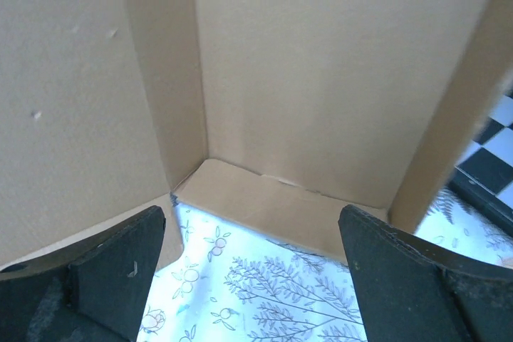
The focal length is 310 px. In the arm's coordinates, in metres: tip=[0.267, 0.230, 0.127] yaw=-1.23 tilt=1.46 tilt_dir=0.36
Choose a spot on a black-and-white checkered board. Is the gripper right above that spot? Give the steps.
Black-and-white checkered board: at (504, 160)
Going straight down, the gripper lands at: (270, 279)
Gap right in the image ≈ 0.209 m
Gap up in the image ≈ 0.089 m
Image right, in the arm's axes = (cos(yaw), sin(yaw)) = (cos(-1.23), sin(-1.23)) = (0.334, -0.942)
Image up, in the arm's axes = (-sin(yaw), cos(yaw)) = (0.942, 0.334)
Move = gap right × image right + gap up × image up = 0.209 × (0.334, -0.942) + 0.089 × (0.942, 0.334) = (0.154, -0.167) m
Goal = tip + move = (0.267, 0.230) + (0.154, -0.167) = (0.421, 0.063) m
Distance to move = √(0.154² + (-0.167)²) = 0.227 m
Lined up (within 0.02 m)? 0.227 ≥ 0.02, so no
